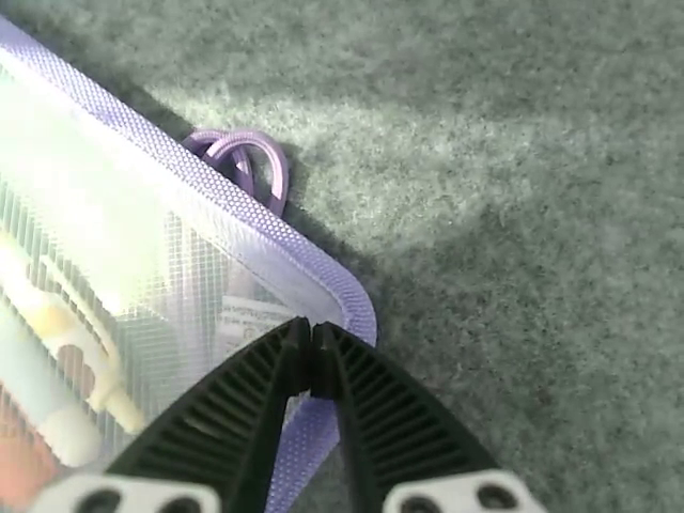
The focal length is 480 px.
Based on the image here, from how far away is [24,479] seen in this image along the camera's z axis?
130mm

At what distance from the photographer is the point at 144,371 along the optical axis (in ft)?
0.438

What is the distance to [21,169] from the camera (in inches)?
5.64

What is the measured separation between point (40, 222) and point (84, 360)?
1.68 inches

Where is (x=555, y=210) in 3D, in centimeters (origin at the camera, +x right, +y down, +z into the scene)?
(5.9, -1.4, 14.1)

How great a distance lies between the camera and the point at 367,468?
82 mm

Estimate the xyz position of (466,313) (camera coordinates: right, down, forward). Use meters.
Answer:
(0.032, 0.016, 0.138)

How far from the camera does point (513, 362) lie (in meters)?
0.135

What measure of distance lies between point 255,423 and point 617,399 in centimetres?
9.9

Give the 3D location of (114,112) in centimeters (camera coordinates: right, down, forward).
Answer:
(-6.8, -4.2, 13.9)

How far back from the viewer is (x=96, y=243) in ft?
0.457

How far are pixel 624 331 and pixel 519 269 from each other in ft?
0.107

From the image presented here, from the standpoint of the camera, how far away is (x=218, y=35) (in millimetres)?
155

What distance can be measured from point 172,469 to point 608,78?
0.504ft

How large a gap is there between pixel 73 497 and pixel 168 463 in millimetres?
15

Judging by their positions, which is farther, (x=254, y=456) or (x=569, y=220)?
(x=569, y=220)

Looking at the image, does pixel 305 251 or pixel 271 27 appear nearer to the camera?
pixel 305 251

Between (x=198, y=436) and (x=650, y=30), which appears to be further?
(x=650, y=30)

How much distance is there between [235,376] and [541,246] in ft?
0.301

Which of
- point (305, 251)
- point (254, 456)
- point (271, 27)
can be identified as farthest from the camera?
point (271, 27)

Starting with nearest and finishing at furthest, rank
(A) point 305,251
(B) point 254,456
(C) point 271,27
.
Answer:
1. (B) point 254,456
2. (A) point 305,251
3. (C) point 271,27

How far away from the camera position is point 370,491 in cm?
7.7

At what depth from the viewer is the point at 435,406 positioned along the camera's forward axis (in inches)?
3.77
